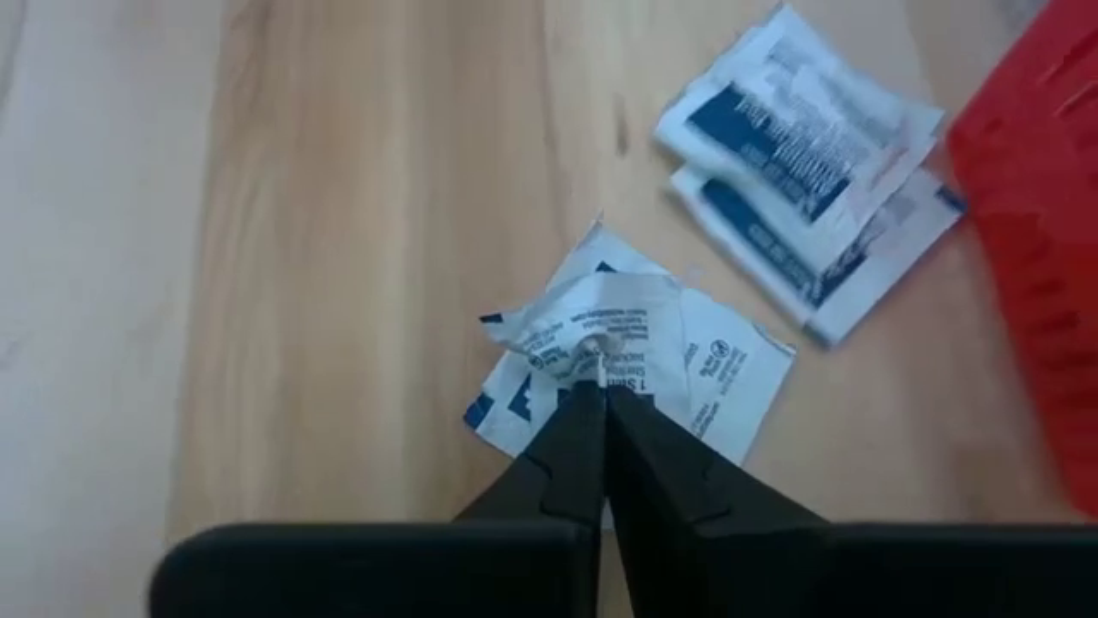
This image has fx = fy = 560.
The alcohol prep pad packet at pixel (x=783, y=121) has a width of five centimetres.
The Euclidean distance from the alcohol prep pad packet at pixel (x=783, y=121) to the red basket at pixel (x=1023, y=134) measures five centimetres.
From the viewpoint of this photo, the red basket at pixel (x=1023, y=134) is eleven centimetres away.
